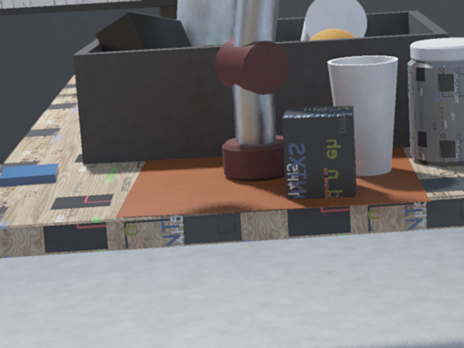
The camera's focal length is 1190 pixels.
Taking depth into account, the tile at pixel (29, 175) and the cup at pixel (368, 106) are 0.35 meters apart.
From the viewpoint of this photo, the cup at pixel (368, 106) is 1.14 meters away.
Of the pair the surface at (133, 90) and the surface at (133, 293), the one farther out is the surface at (133, 293).
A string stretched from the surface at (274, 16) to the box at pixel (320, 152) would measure 0.16 meters.
